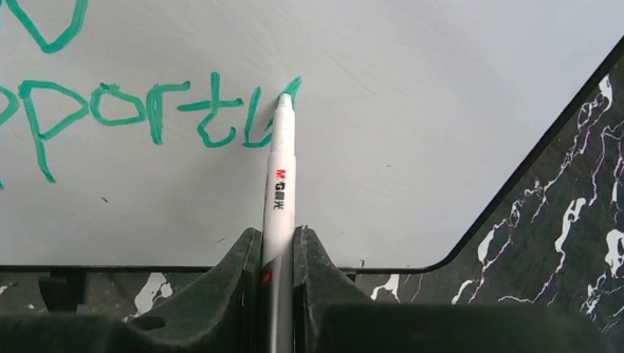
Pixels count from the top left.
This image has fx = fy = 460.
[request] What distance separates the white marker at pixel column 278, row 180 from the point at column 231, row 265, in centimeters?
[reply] Just about 4.3 centimeters.
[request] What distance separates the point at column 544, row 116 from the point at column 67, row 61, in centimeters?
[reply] Just about 19.2 centimeters.
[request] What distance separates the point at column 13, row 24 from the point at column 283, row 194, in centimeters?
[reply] Just about 10.0 centimeters.
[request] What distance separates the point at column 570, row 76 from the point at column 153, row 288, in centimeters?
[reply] Just about 24.3 centimeters.
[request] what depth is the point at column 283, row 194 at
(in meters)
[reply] Close to 0.143 meters.
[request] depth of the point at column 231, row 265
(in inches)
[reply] It's 4.2 inches away.
